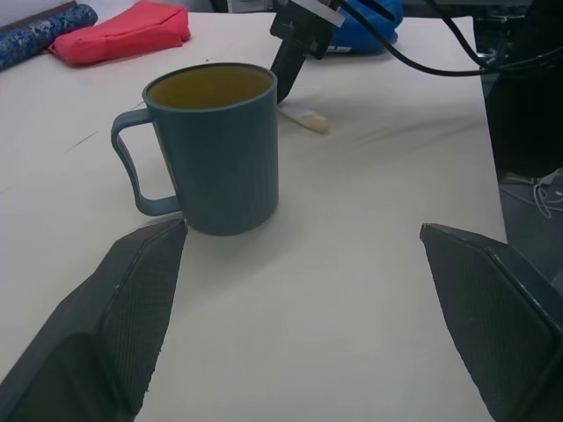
Input: distance camera the surface at column 253, row 330
Roughly is fine.
Output: The camera is 180 millimeters from the surface at column 253, row 330.
Input: Along the viewing direction, how far away is the surface at column 363, row 274? Roughly is fine.
Output: Looks like 205 millimeters.
Input: How far does the camera sit from the surface at column 501, row 276? Roughly is fine.
Output: The camera is 68 millimeters from the surface at column 501, row 276.
Input: What is the distance between the surface at column 253, row 330 and the surface at column 291, row 18, measured point to point? Roughly is fine.
Output: That's roughly 264 millimeters.
Input: I need to know which is nearer the camera, the surface at column 201, row 246 or the surface at column 374, row 132.
Output: Going with the surface at column 201, row 246.
Input: Depth reading at the surface at column 291, row 18? Roughly is fine.
Output: The surface at column 291, row 18 sits about 303 millimeters away.
Input: Tell me the distance from the camera to the surface at column 442, row 134. Roughly is fine.
Output: Maybe 319 millimeters.
